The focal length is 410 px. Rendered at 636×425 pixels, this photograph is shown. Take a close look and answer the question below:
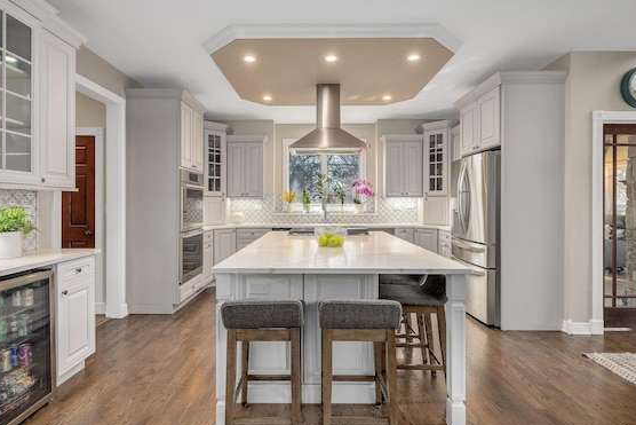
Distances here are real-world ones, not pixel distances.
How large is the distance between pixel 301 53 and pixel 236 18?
2.03ft

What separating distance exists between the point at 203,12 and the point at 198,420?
9.42 ft

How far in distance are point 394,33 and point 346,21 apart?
1.34 feet

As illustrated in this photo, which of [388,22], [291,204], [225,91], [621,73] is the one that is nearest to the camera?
[388,22]

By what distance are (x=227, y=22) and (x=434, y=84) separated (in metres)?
2.65

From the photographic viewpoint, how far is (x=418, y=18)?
3247 mm

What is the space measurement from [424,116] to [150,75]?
4124mm

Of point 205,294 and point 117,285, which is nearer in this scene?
point 117,285

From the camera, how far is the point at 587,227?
404cm

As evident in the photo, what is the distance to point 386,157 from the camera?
6.67m

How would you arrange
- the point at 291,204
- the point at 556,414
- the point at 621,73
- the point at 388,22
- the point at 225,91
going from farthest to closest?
the point at 291,204 > the point at 225,91 > the point at 621,73 > the point at 388,22 > the point at 556,414

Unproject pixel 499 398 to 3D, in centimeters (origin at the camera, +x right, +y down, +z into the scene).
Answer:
(119, 121, 272)

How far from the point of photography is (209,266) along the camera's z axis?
590 centimetres

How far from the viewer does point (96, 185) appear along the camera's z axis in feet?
15.4

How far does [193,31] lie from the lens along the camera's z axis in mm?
3516

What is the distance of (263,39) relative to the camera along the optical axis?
3381 mm

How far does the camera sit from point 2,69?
248 centimetres

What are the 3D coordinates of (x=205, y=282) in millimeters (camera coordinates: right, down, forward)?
(-1563, 967, 5742)

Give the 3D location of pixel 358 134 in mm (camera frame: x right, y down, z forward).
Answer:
(699, -1340, 7095)

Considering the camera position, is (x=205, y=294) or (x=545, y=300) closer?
(x=545, y=300)

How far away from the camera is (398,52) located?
3592 millimetres

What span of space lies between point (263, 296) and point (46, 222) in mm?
1980
